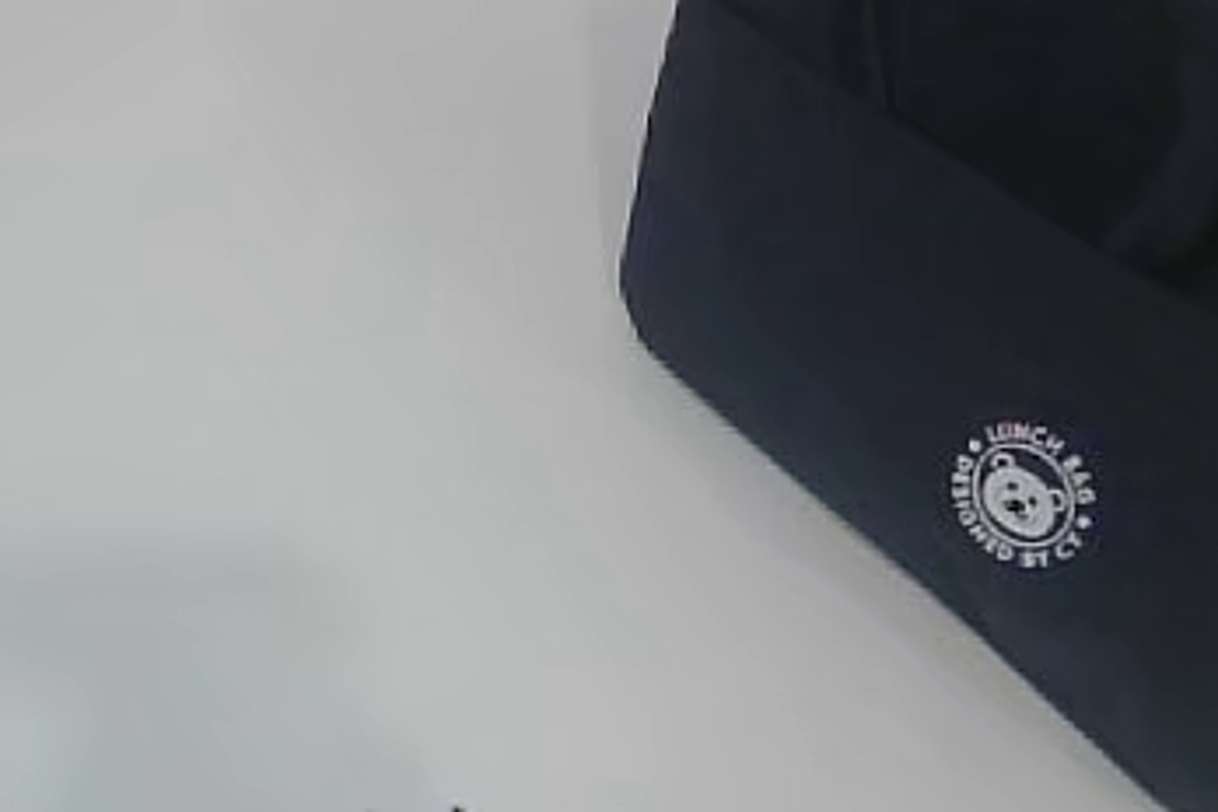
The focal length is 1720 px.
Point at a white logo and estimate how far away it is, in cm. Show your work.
Pixel: (1027, 491)
Edges: (1023, 425), (1023, 568)
Span in the image = 568 - 425 = 143 px
Real span ~ 3.2 cm
Distance = focal length * real span / span in the image = 1720 * 3.2 / 143 = 38.5 cm
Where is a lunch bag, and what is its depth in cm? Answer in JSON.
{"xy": [1097, 201], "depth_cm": 32.4}
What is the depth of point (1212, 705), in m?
0.346
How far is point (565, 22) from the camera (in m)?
0.564
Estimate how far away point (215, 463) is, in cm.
44.4
